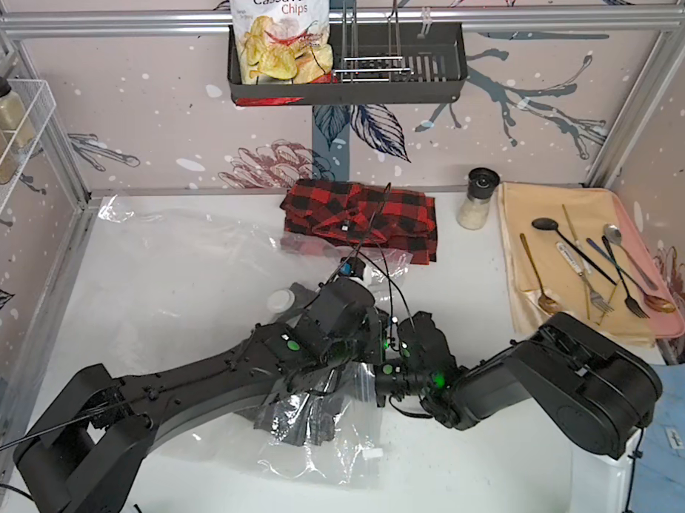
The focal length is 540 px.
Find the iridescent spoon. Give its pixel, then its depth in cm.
(655, 302), 101.9 cm
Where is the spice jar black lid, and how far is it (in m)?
(1, 104), 0.814 m
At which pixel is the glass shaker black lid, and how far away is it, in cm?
(476, 209), 113.7 cm
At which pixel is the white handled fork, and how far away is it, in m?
(569, 257), 1.094 m
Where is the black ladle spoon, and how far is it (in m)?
(544, 224), 1.163 m
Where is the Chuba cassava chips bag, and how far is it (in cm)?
(282, 1), 82.7 cm
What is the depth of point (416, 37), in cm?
95.7
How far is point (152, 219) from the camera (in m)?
1.15
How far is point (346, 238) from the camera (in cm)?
113.2
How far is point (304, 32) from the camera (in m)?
0.86
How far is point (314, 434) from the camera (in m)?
0.82
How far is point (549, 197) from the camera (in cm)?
120.1
